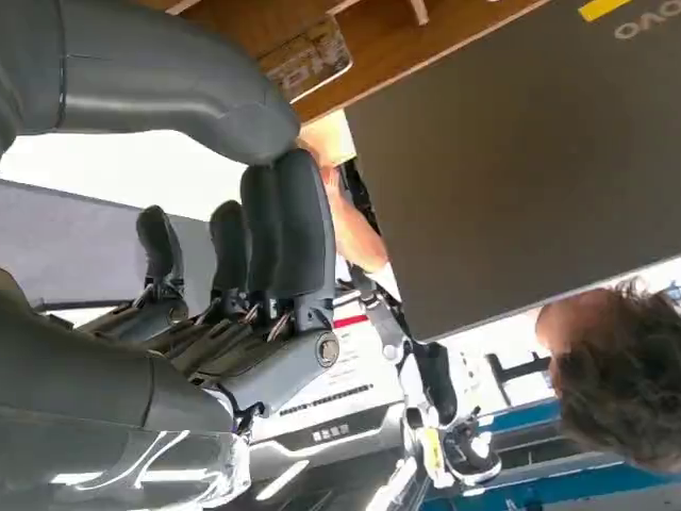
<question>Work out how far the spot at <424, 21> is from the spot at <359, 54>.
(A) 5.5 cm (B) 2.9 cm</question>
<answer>B</answer>
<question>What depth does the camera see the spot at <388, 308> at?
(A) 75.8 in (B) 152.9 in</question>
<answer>A</answer>
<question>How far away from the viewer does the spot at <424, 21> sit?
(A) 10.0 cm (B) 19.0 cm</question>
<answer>B</answer>
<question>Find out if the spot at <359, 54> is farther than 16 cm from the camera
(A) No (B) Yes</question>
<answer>B</answer>
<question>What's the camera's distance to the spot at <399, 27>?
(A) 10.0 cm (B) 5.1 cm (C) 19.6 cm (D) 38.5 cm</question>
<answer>C</answer>
